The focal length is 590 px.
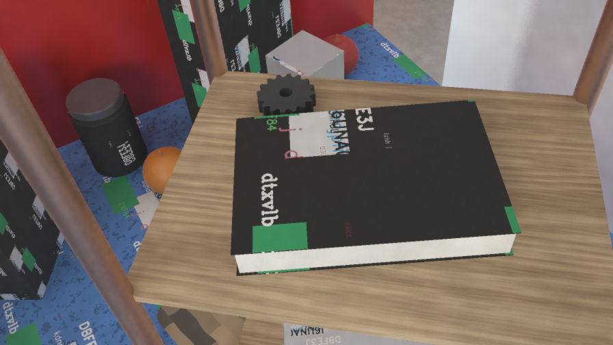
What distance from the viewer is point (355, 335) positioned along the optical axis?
1.954 ft

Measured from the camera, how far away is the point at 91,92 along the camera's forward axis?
2.609 ft

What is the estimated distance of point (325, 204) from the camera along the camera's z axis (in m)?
0.37

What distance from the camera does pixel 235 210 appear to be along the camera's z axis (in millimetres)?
375

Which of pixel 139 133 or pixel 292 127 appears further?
pixel 139 133

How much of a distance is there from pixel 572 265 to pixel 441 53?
1882mm

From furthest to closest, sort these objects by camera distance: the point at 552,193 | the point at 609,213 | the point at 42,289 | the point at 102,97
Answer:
the point at 609,213 > the point at 102,97 > the point at 42,289 > the point at 552,193

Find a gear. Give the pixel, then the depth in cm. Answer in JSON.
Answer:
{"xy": [286, 96], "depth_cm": 47.4}

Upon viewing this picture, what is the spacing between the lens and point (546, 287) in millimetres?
353

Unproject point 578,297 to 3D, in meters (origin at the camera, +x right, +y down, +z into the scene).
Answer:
(0.160, 0.073, 0.347)

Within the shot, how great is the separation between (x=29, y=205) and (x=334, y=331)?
0.40 meters

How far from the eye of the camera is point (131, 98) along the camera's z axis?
3.025 ft

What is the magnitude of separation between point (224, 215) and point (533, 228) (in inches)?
8.01

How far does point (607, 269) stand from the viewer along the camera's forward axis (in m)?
0.36

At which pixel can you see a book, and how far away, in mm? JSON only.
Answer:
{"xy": [367, 189], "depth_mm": 379}

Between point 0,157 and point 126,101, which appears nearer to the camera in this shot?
point 0,157

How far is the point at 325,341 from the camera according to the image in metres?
0.59

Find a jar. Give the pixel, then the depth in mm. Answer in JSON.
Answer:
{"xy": [107, 126], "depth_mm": 786}

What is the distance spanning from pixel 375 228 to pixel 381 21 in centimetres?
205.2

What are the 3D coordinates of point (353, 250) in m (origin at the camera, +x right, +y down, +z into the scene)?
(0.028, 0.048, 0.359)
